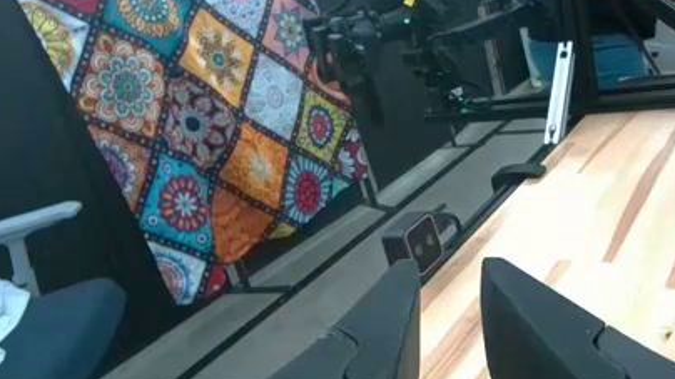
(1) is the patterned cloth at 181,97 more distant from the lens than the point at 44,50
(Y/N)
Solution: Y
